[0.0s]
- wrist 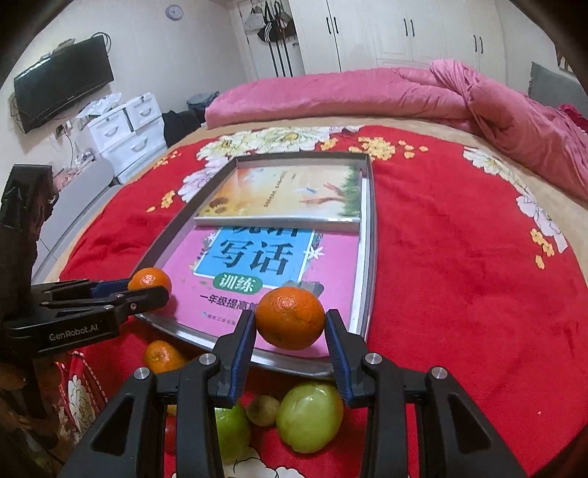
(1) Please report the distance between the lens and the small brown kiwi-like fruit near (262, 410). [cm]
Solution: 11.9
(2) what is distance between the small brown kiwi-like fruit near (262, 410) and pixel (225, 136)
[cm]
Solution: 57.7
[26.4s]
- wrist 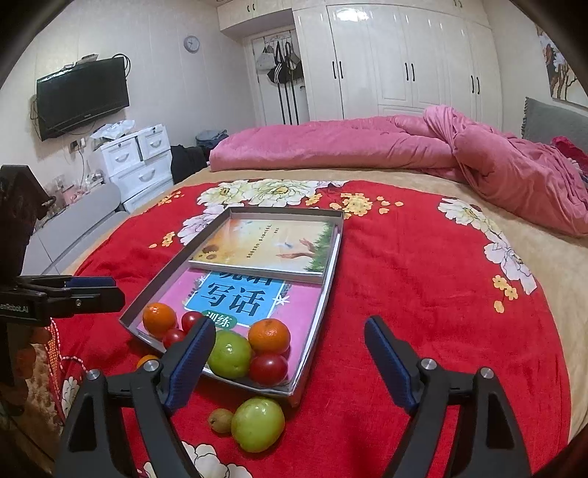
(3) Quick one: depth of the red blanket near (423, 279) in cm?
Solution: 24.1
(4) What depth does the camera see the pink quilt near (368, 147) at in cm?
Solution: 61.4
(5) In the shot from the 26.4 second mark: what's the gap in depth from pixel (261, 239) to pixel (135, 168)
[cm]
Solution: 77.8
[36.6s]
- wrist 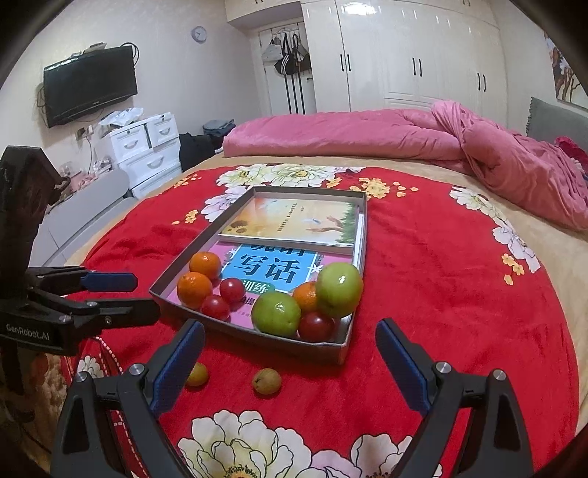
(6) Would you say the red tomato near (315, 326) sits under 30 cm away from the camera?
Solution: Yes
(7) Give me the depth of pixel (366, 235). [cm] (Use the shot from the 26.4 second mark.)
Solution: 33.2
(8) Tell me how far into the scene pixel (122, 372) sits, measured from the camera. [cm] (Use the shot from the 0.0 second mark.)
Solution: 15.1
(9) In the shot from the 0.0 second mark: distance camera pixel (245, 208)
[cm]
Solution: 26.3
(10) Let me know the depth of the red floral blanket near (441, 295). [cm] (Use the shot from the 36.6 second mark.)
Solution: 21.4
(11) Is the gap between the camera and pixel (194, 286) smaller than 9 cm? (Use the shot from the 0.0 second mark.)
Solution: No
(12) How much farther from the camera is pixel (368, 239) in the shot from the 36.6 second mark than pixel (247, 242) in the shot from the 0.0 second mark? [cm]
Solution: 7.0
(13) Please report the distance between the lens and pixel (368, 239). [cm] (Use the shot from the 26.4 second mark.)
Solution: 32.2
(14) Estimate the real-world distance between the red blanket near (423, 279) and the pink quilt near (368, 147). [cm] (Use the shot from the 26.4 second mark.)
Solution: 53.0
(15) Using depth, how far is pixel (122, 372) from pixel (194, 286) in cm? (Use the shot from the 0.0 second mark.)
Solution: 12.2
